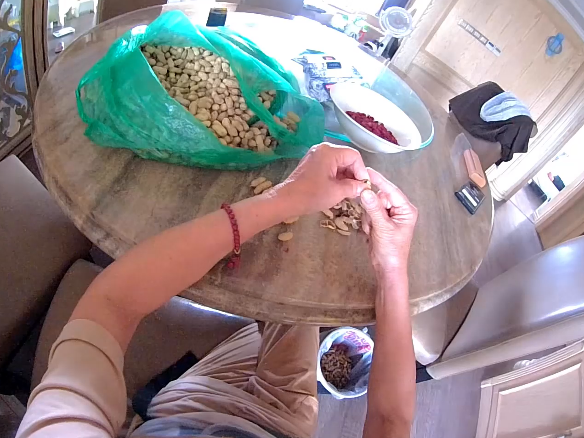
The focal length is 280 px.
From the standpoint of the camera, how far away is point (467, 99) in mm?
1192

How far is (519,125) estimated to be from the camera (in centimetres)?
90.6

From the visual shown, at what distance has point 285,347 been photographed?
49.2 centimetres

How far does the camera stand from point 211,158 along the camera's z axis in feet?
1.202

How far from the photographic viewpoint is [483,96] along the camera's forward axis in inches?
43.26

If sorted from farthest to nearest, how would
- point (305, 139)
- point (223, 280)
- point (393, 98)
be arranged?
1. point (393, 98)
2. point (305, 139)
3. point (223, 280)

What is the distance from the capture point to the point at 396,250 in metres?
0.327

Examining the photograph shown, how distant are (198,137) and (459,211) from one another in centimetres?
58.2

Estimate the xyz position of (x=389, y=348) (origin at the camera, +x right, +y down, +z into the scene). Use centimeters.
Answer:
(12.8, 16.9, 32.6)

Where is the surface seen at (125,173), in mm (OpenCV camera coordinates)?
(-237, -67, 347)

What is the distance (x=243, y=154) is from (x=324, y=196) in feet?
0.504

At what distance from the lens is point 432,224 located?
518mm

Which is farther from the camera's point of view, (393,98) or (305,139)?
(393,98)

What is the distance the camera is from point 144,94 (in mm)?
315

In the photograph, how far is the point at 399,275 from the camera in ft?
1.087

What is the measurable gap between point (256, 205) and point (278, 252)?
94mm

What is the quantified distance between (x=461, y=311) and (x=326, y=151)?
0.839 meters

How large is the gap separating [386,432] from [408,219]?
0.947 ft

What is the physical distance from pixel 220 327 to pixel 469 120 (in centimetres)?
140.0

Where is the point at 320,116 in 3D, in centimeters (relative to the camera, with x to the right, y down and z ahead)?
(4.5, -16.7, 43.7)

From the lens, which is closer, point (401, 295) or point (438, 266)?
point (401, 295)

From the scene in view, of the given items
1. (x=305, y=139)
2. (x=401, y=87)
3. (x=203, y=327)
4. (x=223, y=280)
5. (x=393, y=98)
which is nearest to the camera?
(x=223, y=280)
